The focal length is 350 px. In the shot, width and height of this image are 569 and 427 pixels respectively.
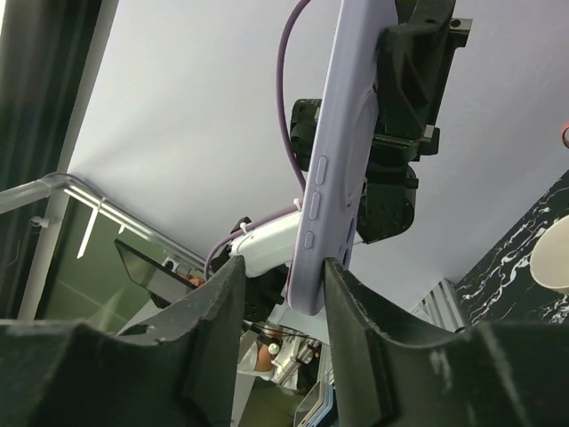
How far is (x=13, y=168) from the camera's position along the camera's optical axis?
2.323m

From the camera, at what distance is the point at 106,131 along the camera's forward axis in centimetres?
83.2

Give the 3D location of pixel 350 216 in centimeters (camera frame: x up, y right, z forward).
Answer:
(0.0, 3.1, 17.0)

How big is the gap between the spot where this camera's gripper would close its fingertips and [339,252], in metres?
0.029

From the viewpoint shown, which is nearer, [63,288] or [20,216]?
[20,216]

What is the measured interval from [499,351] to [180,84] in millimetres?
820

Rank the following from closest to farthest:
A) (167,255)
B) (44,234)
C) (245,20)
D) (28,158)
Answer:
(245,20) → (167,255) → (28,158) → (44,234)

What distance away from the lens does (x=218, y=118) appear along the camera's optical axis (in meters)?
0.764

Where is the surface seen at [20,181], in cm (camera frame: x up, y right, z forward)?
(25.5, -189.1, 242.7)

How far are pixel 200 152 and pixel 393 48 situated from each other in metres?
0.703

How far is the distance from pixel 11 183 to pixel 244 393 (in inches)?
87.59

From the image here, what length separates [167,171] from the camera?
2.750 feet

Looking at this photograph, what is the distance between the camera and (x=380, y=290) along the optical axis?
2.765ft

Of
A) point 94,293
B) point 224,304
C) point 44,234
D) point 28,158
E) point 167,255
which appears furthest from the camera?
point 94,293

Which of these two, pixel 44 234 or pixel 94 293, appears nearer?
pixel 44 234

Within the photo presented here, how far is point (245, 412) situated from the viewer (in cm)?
272.6

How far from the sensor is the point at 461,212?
0.730 meters

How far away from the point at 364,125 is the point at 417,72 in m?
0.081

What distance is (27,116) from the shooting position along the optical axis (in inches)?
86.03

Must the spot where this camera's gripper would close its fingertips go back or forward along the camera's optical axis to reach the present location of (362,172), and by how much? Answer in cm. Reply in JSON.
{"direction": "forward", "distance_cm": 2.5}

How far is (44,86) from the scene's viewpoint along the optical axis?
7.183ft

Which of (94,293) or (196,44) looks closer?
(196,44)

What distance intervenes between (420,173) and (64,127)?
2.663 metres

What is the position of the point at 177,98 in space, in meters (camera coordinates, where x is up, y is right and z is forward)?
(0.263, -0.244, 0.766)

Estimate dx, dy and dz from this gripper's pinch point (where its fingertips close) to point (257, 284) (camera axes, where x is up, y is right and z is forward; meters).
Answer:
(-0.072, -0.040, 0.329)

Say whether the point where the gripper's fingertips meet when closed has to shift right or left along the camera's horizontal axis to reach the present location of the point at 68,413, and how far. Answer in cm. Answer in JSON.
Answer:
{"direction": "left", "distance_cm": 2.2}

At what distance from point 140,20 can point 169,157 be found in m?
0.288
